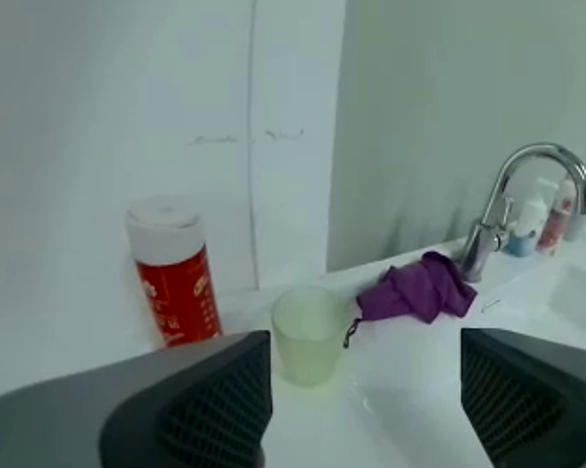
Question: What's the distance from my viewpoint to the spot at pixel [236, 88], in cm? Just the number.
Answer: 26.6

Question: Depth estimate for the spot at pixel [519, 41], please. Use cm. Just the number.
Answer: 43.5

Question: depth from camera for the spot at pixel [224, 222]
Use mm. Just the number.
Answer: 338

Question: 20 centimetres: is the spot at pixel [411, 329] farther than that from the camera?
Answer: Yes.

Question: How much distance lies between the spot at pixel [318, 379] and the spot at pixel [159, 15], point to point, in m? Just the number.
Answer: 0.400

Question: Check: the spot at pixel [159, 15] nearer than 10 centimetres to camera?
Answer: No.

